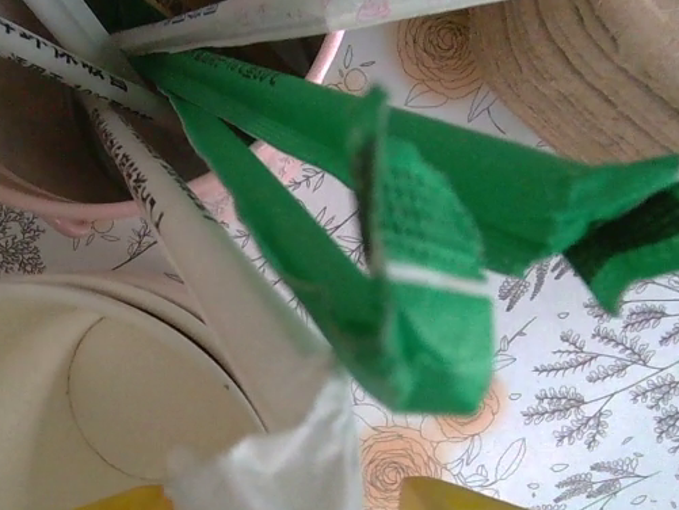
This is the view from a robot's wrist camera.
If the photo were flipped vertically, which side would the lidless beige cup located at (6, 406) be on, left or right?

left

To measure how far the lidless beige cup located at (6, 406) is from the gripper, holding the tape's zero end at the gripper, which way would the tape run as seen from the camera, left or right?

left

